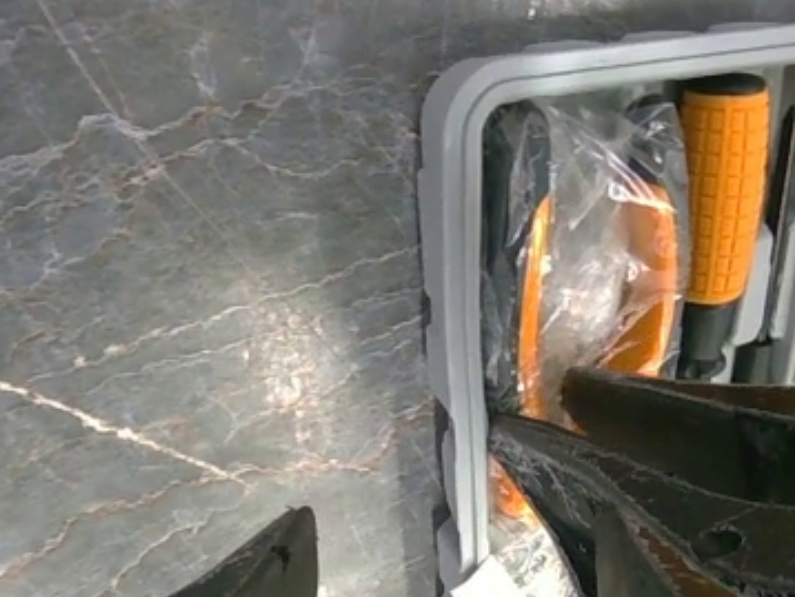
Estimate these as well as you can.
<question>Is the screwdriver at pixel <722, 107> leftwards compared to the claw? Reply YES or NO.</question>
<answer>NO.</answer>
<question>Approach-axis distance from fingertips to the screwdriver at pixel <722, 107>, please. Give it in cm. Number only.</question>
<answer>10.3</answer>
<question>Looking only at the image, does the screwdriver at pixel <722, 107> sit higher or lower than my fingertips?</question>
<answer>Higher.</answer>
